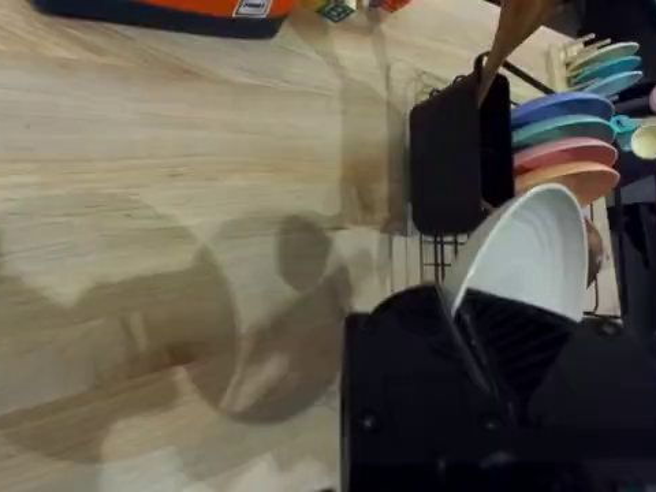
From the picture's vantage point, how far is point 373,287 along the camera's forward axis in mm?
535

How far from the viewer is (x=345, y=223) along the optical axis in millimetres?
513

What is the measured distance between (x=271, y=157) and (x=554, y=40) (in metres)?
0.687

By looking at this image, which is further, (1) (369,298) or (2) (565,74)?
(2) (565,74)

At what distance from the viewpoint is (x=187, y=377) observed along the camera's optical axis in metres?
0.387

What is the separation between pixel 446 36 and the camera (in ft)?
2.172

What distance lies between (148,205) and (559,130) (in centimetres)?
42.2

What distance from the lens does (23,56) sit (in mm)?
329

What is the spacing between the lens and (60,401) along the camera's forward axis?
0.327 m

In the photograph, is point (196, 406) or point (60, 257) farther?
point (196, 406)

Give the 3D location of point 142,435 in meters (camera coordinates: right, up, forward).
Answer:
(-0.134, -0.137, 0.360)

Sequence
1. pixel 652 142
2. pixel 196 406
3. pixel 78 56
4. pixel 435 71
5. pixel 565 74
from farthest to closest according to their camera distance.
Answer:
pixel 565 74
pixel 652 142
pixel 435 71
pixel 196 406
pixel 78 56

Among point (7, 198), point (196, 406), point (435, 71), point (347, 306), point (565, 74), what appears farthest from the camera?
point (565, 74)

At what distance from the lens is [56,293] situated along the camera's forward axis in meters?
0.331

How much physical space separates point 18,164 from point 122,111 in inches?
3.21

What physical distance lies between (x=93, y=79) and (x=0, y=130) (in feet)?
0.238

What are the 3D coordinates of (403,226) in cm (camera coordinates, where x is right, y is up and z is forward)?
(8.8, 2.3, 57.4)

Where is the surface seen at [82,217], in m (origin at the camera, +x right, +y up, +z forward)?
(-0.169, 0.019, 0.345)

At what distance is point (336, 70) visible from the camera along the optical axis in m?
0.520

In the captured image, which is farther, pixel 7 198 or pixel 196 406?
pixel 196 406

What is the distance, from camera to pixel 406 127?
592 mm

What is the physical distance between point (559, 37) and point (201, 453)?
0.904 metres

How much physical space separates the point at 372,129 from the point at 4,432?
0.425 m
